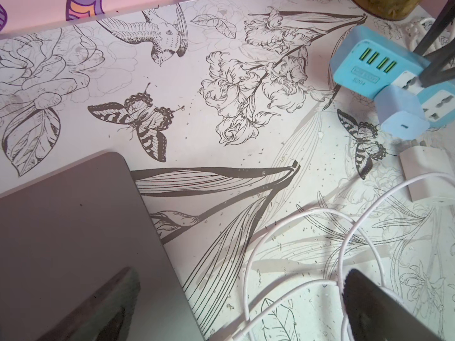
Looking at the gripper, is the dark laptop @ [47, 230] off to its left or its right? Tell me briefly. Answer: Relative to the end effector, the dark laptop @ [47, 230] falls on the left.
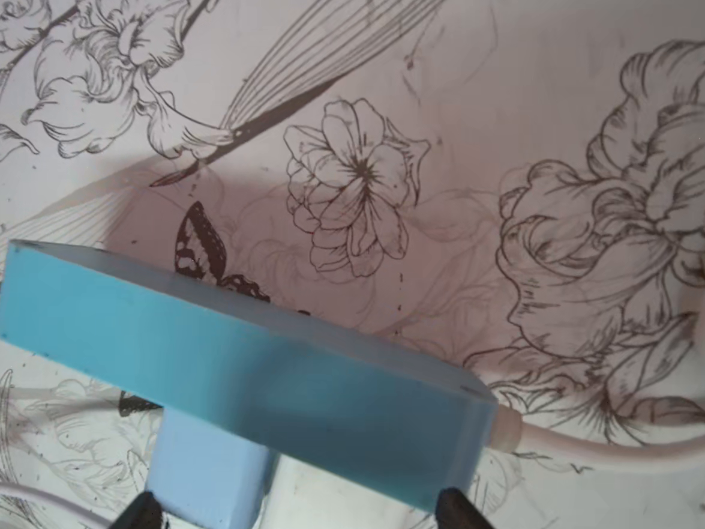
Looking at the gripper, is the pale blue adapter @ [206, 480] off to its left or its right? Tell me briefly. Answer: Relative to the end effector, the pale blue adapter @ [206, 480] falls on the left.
